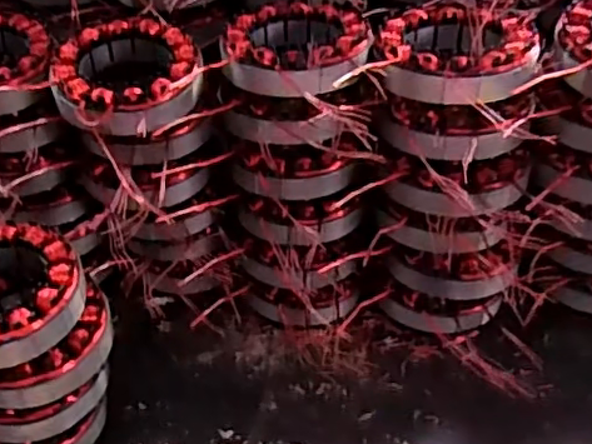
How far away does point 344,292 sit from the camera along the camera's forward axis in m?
0.48

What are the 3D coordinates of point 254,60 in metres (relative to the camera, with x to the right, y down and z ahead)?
(-0.024, -0.089, 0.387)

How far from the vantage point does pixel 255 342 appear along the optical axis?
47.9 centimetres

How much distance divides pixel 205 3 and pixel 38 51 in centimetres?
13.9

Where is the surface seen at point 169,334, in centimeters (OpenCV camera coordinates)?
(-8.9, 7.9, 47.9)

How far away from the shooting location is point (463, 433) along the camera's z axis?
1.414ft

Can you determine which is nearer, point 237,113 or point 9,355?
point 9,355

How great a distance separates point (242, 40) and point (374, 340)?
0.22 m

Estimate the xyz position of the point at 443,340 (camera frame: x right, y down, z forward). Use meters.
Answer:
(0.094, 0.078, 0.472)

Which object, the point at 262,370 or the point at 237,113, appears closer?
the point at 237,113

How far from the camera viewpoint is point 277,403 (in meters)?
0.44

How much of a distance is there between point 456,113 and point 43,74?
23.4 centimetres

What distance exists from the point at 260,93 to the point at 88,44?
0.11 meters

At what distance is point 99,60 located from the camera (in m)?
0.41

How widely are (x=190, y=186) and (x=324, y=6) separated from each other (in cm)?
13.9

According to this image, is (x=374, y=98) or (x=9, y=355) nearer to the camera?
(x=9, y=355)

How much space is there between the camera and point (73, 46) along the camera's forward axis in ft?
1.32

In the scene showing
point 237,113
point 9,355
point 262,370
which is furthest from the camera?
point 262,370

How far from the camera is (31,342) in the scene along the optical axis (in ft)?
1.19

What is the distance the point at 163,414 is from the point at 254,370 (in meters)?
0.07

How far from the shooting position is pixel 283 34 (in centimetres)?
44.0

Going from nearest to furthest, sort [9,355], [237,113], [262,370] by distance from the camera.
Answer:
[9,355], [237,113], [262,370]

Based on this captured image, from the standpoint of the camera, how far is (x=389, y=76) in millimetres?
404
